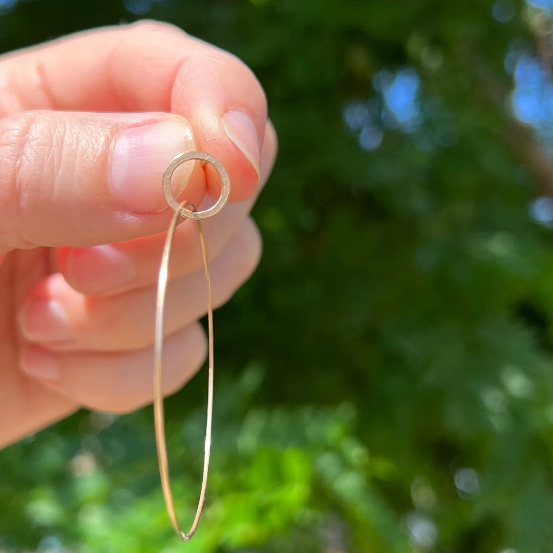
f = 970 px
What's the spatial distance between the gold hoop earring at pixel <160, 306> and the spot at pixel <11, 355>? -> 0.079 meters
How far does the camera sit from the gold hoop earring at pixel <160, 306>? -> 0.151 meters
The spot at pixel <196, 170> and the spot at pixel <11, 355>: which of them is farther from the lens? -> the spot at pixel <11, 355>
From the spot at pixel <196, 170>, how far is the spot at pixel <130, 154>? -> 0.012 meters
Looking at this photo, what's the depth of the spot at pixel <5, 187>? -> 0.152 meters
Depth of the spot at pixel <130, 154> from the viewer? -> 0.151 meters
